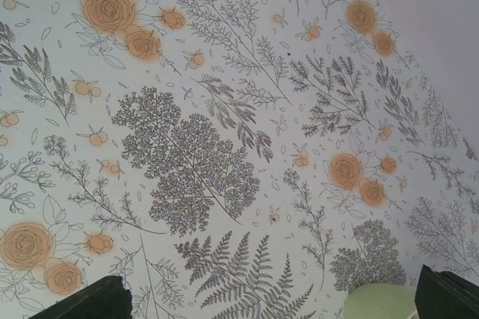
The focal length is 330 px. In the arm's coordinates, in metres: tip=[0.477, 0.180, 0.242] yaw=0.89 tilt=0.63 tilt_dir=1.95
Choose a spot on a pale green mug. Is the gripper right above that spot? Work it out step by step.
Pale green mug: pixel (376, 318)
Going straight down, the gripper lands at: (204, 234)
Gap right in the image: about 0.140 m
Gap up in the image: about -0.072 m
Image right, in the arm's axes = (cos(yaw), sin(yaw)) = (cos(0.89), sin(0.89)) = (0.629, 0.777)
Image up, in the arm's axes = (-sin(yaw), cos(yaw)) = (-0.777, 0.629)
Move = gap right * image right + gap up * image up = 0.140 * (0.629, 0.777) + (-0.072) * (-0.777, 0.629) = (0.144, 0.063) m
Goal = tip + move = (0.477, 0.180) + (0.144, 0.063) = (0.621, 0.243) m
Length of the move = sqrt(0.144^2 + 0.063^2) = 0.157 m
Lined up (within 0.02 m)? 0.157 >= 0.02, so no
